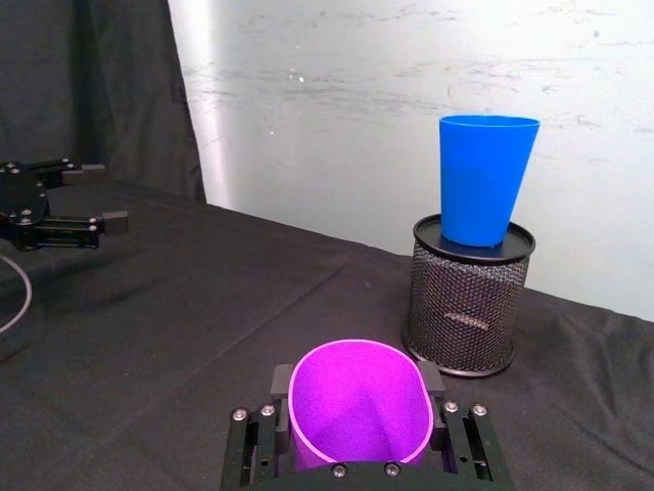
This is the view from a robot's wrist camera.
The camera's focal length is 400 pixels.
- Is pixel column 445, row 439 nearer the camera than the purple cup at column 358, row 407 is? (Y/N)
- Y.
